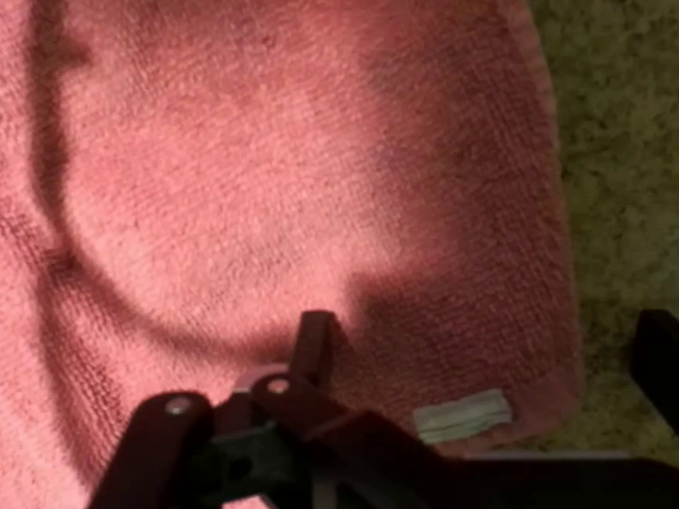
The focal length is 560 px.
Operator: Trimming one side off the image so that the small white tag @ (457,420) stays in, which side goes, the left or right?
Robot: left
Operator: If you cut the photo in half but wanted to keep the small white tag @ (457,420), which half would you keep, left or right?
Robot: right
